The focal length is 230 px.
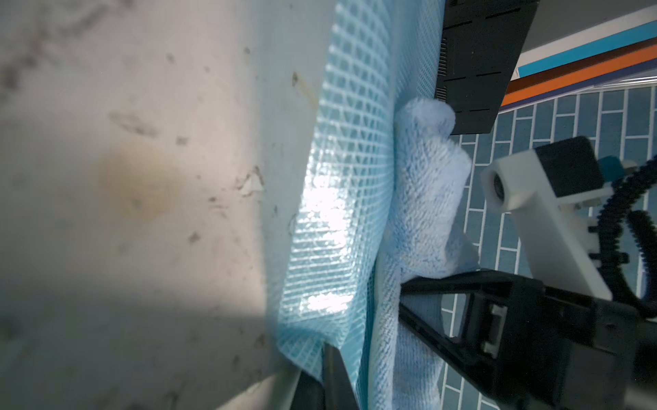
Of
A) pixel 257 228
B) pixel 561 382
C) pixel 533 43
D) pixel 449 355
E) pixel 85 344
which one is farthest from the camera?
pixel 533 43

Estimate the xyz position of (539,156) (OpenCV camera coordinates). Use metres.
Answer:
(0.123, -0.034, 0.129)

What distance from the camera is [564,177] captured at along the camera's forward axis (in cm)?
12.4

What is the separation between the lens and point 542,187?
0.416 ft

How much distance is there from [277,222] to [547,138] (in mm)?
817

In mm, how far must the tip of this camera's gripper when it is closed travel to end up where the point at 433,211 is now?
82

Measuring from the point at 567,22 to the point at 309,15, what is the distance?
0.349 metres

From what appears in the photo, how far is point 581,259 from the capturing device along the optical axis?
0.384 feet

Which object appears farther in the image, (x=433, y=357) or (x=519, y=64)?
(x=519, y=64)

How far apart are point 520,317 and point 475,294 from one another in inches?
0.83

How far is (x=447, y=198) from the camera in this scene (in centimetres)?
11.7

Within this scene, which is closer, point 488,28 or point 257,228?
point 257,228

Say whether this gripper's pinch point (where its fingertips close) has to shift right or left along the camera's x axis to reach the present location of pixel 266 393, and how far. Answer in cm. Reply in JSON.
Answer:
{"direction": "left", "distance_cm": 1.8}

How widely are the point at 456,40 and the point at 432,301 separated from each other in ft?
0.830

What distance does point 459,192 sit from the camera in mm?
121

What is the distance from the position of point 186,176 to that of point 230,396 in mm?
55

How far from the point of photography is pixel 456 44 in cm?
24.5

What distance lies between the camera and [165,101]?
0.040m

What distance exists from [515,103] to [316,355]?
1.422 ft

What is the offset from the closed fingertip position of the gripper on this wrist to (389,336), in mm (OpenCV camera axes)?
(38, 10, 32)

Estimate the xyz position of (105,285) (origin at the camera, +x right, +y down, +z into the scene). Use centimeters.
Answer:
(-3.5, 1.0, 3.7)

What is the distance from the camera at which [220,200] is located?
0.168ft

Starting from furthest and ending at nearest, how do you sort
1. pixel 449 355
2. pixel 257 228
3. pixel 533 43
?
pixel 533 43
pixel 449 355
pixel 257 228

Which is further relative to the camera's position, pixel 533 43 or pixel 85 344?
pixel 533 43

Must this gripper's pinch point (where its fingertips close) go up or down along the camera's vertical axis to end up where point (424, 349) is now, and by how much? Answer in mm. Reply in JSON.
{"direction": "down", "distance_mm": 29}

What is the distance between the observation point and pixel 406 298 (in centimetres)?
15.0

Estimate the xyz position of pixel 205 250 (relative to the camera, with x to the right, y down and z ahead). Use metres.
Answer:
(-0.025, 0.006, 0.050)
